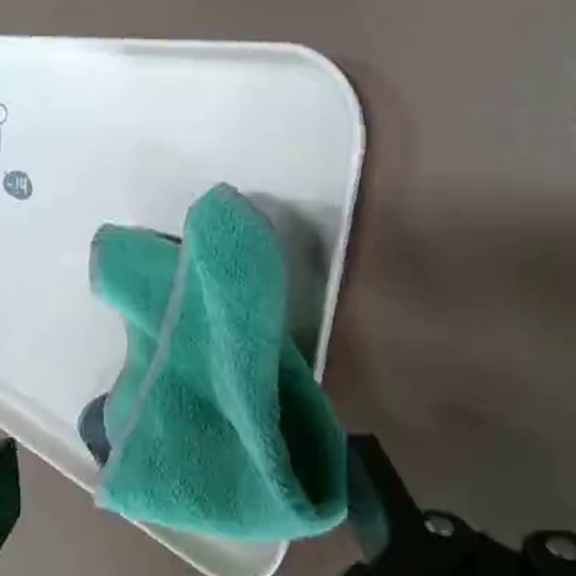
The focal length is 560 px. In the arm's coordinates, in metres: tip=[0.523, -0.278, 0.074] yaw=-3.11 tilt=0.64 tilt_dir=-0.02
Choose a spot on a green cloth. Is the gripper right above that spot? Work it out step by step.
Green cloth: at (227, 439)
Spot straight below the gripper: (228, 416)
Error right in the picture ≈ -0.008 m
Error up in the picture ≈ -0.014 m
Picture right, in the arm's axes = (cos(yaw), sin(yaw)) = (cos(-3.11), sin(-3.11)) = (-1.000, -0.032)
Picture up, in the arm's axes = (-sin(yaw), cos(yaw)) = (0.032, -1.000)
Move = error right × picture right + error up × picture up = -0.008 × (-1.000, -0.032) + (-0.014) × (0.032, -1.000) = (0.008, 0.014) m
Goal = tip + move = (0.523, -0.278) + (0.008, 0.014) = (0.531, -0.264) m
Distance to move = √(0.008² + 0.014²) = 0.016 m
Lined up (within 0.02 m)? 0.016 < 0.02, so yes
